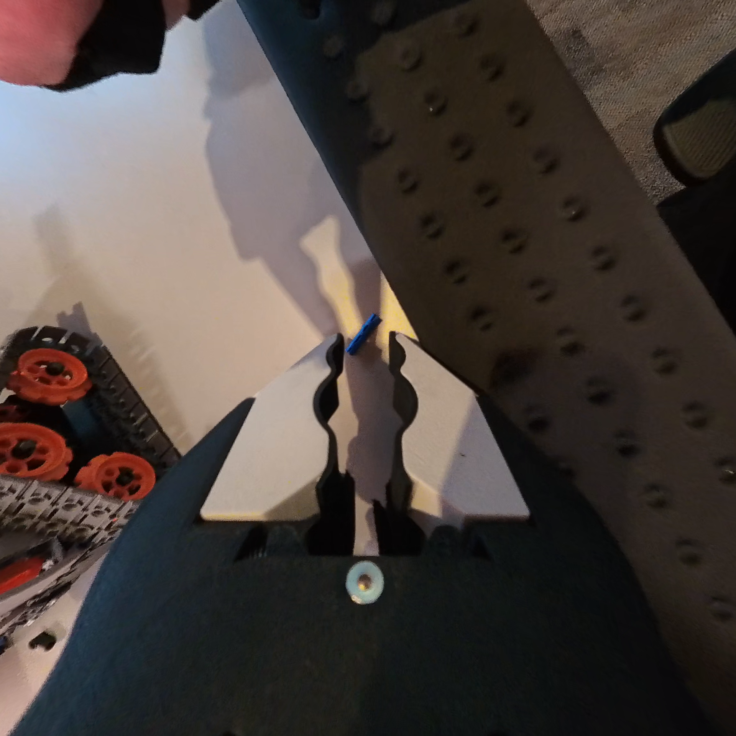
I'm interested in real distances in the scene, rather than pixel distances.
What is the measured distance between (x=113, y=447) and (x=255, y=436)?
0.182 m

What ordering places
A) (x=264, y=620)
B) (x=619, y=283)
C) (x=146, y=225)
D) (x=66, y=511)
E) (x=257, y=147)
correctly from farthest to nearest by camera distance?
(x=146, y=225) → (x=257, y=147) → (x=66, y=511) → (x=619, y=283) → (x=264, y=620)

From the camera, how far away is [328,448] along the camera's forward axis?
77 mm

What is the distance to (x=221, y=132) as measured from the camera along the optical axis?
0.571ft

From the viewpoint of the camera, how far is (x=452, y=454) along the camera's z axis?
0.076 meters

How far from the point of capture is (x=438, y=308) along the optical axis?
0.131m

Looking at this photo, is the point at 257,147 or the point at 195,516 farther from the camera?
the point at 257,147

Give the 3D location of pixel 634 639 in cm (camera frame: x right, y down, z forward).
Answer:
(4.0, 4.1, 4.6)

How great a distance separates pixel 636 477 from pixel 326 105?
0.651 feet

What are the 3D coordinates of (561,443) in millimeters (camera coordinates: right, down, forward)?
(76, 30, 121)

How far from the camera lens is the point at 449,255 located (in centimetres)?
12.8

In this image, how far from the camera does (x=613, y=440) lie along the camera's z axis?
116 millimetres

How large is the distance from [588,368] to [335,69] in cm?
16.4

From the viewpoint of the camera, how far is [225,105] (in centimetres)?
17.2

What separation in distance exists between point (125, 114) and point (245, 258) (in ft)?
0.409

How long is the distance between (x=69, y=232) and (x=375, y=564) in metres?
0.284

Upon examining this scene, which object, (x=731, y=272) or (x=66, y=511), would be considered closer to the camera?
(x=66, y=511)

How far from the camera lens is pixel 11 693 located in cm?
25.2

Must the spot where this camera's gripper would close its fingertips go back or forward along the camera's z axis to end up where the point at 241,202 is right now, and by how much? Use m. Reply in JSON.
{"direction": "forward", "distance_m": 0.022}

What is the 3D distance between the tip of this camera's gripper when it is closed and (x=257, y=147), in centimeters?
12.3

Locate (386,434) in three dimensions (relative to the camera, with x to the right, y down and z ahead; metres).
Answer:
(0.010, 0.035, 0.159)

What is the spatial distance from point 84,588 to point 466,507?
12.02 inches

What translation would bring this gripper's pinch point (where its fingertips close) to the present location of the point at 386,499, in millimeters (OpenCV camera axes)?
(10, 84, 9)

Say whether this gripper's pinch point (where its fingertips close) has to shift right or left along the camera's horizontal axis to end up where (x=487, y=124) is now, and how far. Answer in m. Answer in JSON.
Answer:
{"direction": "right", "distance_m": 0.047}

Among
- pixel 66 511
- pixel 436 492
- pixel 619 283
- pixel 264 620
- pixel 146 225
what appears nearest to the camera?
pixel 264 620

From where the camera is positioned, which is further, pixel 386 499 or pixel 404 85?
pixel 386 499

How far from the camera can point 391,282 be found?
140 mm
